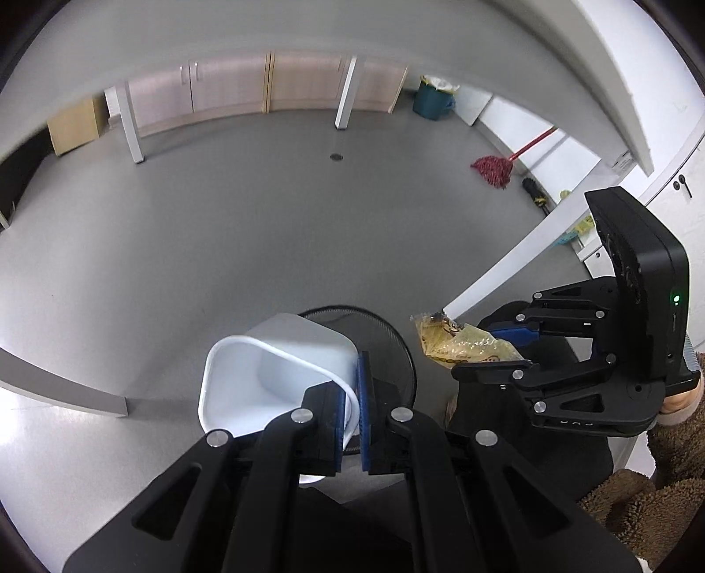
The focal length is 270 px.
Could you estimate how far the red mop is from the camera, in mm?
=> approximately 1350 mm
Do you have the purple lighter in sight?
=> no
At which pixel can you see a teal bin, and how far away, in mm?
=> 432,99, 1415 mm
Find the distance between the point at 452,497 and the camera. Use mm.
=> approximately 46 mm
